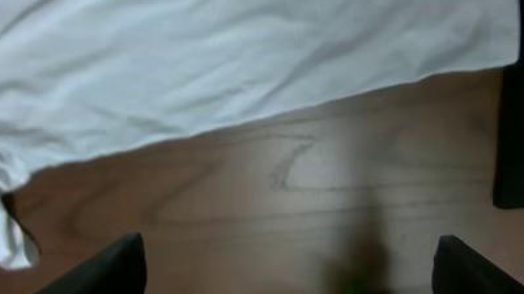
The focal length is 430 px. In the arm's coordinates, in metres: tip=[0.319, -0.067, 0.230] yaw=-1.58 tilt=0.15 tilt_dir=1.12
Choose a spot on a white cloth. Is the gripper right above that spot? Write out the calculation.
White cloth: at (118, 15)
Going straight down, the gripper lands at: (336, 44)
Error right in the image ≈ -0.176 m
Error up in the image ≈ 0.017 m
Image right, in the arm's axes = (cos(yaw), sin(yaw)) = (cos(-1.58), sin(-1.58)) = (-0.009, -1.000)
Image up, in the arm's axes = (-sin(yaw), cos(yaw)) = (1.000, -0.009)
Move = error right × image right + error up × image up = -0.176 × (-0.009, -1.000) + 0.017 × (1.000, -0.009) = (0.019, 0.176) m
Target = tip + move = (0.319, -0.067) + (0.019, 0.176) = (0.338, 0.109) m
Distance to move = √(0.019² + 0.176²) = 0.177 m
Lined up (within 0.02 m)? 0.177 ≥ 0.02, so no
